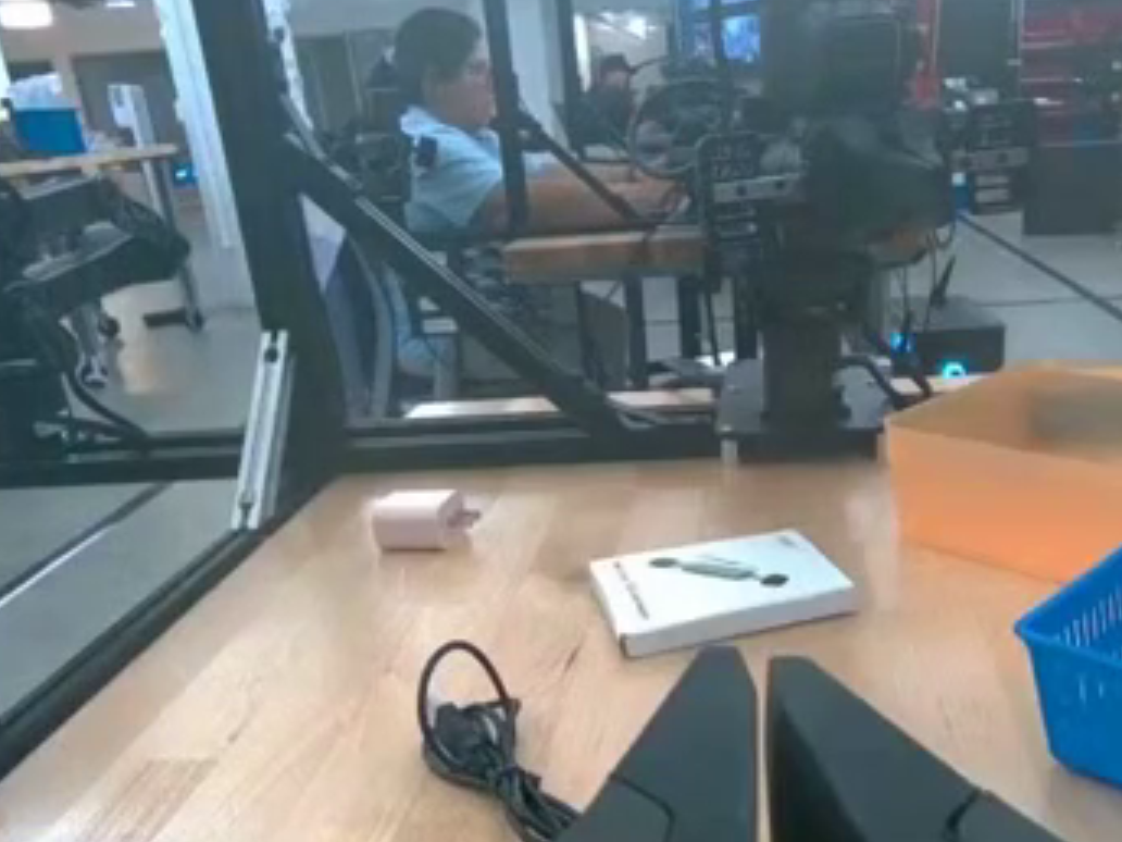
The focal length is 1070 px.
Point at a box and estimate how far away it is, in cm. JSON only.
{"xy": [1025, 507], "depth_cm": 53.3}
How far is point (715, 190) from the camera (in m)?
0.550
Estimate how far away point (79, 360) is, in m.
0.869
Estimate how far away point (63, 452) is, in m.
0.809
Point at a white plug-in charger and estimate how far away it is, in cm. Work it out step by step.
Location: (425, 520)
Edges: (370, 520), (474, 520)
Apparent span = 474 - 370 = 104 px
Real span ≈ 6.1 cm
Depth = focal length * real span / apparent span = 1070 * 6.1 / 104 = 62.8 cm
